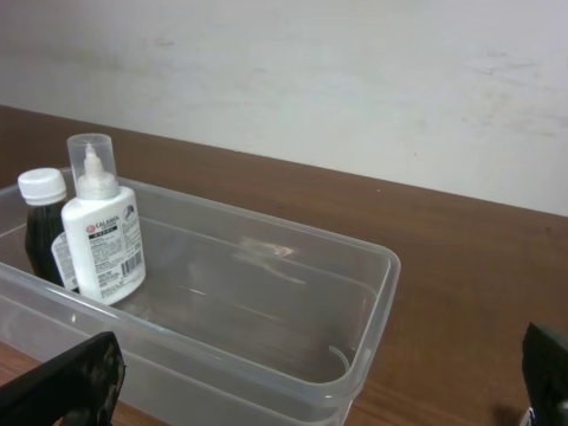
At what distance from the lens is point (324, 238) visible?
28.0 cm

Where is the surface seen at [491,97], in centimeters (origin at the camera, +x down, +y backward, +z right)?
(-15.9, -50.9, 28.6)

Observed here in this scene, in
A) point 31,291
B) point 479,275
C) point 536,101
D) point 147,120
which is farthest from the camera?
point 147,120

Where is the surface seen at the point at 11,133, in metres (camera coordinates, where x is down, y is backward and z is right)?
(-0.154, -0.766, -0.524)

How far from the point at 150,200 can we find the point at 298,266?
0.142 metres

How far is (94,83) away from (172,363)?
2.483 feet

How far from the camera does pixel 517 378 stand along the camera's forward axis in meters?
0.085

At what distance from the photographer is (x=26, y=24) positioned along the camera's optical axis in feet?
2.639

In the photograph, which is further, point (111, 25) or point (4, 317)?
point (111, 25)

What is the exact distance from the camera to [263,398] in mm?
189

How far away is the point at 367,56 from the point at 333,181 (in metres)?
0.195

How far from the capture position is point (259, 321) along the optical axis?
340 mm

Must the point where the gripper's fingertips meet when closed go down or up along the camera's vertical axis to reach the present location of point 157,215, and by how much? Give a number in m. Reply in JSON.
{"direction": "up", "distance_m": 0.032}

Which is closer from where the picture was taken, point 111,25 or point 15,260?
point 15,260

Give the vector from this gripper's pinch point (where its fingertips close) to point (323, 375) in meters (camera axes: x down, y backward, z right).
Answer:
(0.090, -0.197, 0.025)

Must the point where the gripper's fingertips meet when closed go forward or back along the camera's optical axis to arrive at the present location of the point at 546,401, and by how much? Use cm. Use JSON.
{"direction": "back", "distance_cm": 1.7}

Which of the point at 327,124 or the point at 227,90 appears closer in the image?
the point at 327,124

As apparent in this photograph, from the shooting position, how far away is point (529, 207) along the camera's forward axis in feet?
1.817

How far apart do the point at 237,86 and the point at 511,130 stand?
0.439 metres

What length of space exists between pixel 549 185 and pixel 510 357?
331 millimetres

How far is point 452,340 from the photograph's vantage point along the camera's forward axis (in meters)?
0.328

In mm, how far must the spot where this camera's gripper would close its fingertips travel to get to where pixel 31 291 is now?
215

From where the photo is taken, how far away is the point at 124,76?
760 mm

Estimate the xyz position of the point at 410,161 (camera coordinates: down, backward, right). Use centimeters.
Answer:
(-8.2, -59.9, 20.1)

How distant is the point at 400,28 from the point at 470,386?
454 mm

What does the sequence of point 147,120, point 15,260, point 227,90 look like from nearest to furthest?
point 15,260
point 227,90
point 147,120

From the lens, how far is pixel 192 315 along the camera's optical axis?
0.343 meters
